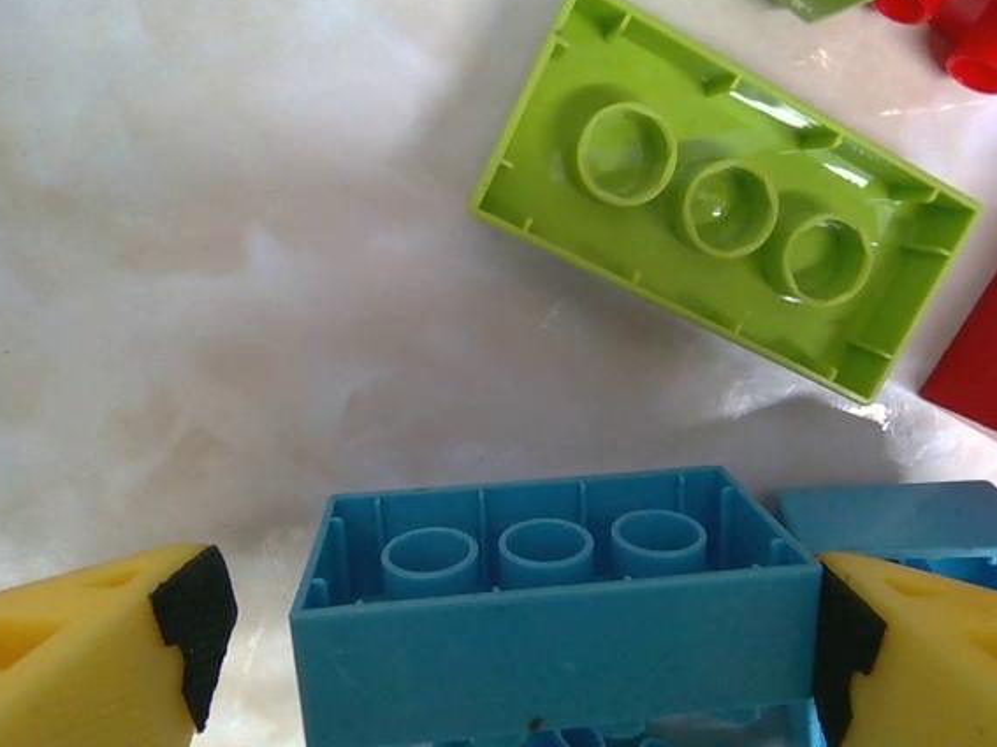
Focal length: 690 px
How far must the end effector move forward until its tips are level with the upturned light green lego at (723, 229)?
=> About 2.5 centimeters along the axis.
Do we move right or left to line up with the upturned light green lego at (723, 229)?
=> Confirmed: right.
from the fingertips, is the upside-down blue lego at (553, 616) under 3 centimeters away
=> yes
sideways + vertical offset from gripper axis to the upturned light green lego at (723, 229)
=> Move 2.9 centimeters right and 4.2 centimeters up.
